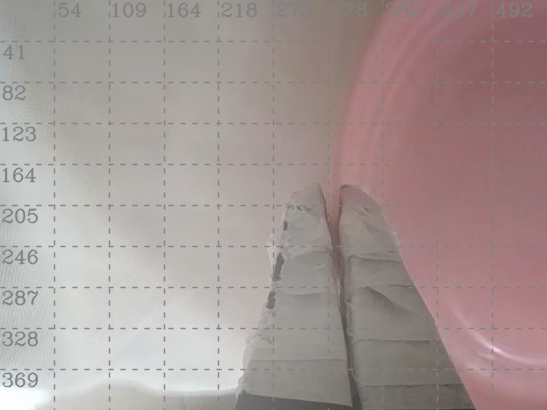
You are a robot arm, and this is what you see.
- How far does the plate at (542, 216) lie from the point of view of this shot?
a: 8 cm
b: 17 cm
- b
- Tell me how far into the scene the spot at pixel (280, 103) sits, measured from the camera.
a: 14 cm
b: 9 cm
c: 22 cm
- a
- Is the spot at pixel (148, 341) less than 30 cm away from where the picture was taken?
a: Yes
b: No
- a
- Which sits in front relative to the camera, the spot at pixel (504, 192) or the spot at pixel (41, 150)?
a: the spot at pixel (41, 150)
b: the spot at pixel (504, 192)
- a
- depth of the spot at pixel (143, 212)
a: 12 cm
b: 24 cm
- a
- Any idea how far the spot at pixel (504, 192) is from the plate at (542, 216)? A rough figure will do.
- 2 cm
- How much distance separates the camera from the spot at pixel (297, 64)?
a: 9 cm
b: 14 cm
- b
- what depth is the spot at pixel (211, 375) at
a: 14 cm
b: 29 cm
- a
